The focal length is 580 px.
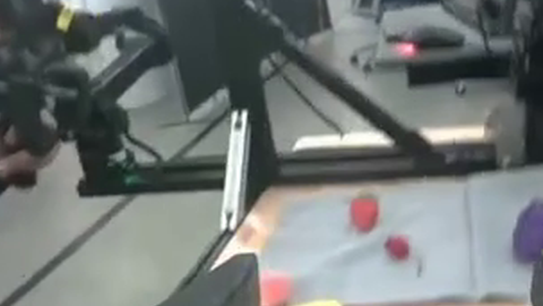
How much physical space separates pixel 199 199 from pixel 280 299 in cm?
30.4

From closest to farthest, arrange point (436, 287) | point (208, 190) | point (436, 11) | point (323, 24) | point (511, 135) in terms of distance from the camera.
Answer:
point (436, 287) < point (511, 135) < point (208, 190) < point (436, 11) < point (323, 24)

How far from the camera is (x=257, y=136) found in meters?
0.744

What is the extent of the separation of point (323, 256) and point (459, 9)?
33.58 inches

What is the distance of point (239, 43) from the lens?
70.8 centimetres

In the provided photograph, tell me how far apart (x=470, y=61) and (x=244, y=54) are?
1.554 ft

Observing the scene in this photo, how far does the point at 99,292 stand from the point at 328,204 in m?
1.789

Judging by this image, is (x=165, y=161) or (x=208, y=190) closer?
(x=208, y=190)

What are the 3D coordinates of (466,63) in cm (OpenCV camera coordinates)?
(34.4, -15.7, 99.4)

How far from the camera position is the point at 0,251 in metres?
2.723

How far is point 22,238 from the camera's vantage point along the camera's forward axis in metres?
2.806

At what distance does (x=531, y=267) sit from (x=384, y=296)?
131 mm

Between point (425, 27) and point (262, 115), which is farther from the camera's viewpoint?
point (425, 27)

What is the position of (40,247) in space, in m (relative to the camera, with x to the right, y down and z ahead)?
(-0.999, 0.418, 2.666)

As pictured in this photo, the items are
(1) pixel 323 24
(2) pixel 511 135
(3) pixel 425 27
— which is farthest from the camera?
(1) pixel 323 24

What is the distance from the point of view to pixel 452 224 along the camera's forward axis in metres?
0.578

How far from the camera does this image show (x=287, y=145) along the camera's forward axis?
0.846 m

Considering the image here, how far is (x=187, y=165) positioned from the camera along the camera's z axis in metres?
0.843

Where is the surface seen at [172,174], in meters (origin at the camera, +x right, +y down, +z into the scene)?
(-0.134, 0.031, 0.836)

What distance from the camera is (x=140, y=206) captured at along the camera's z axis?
2929mm

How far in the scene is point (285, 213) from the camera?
68.3 centimetres

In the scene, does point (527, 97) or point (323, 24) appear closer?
point (527, 97)

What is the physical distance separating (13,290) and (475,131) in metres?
2.091
